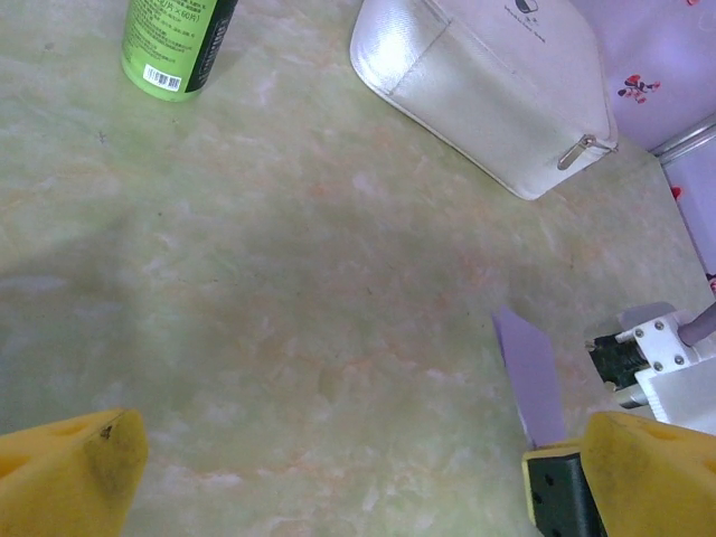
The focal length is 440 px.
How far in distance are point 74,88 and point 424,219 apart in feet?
0.819

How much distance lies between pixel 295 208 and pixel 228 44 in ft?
0.453

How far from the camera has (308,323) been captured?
0.861ft

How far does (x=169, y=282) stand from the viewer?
0.228 meters

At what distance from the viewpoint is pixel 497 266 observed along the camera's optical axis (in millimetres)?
388

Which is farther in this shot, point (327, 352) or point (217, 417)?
point (327, 352)

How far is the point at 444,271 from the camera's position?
34.8 cm

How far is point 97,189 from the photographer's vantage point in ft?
0.744

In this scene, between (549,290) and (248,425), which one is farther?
(549,290)

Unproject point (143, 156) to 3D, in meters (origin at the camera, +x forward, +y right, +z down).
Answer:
(0.248, -0.122, -0.064)

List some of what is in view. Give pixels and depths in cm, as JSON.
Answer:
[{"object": "narrow pointed strip", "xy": [529, 375], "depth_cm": 35.3}]

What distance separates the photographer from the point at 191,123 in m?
0.274

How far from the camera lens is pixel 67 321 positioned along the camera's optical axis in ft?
0.644

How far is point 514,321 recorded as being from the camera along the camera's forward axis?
0.370 meters

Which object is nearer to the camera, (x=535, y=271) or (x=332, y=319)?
(x=332, y=319)

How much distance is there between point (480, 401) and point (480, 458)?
0.039m

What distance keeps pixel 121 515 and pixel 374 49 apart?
37.1 cm

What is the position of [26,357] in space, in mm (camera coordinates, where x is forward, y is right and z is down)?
(183, -140, 38)
